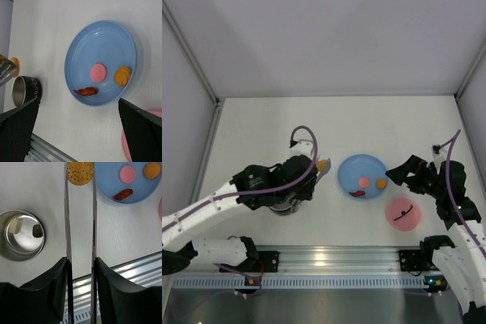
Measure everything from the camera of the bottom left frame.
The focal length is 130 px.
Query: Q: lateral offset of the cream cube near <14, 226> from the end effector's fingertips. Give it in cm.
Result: left: 16 cm
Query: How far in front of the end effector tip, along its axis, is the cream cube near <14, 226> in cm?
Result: 16 cm
